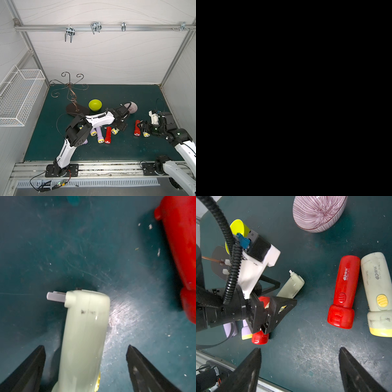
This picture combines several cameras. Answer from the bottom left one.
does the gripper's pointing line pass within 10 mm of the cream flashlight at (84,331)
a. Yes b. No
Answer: b. No
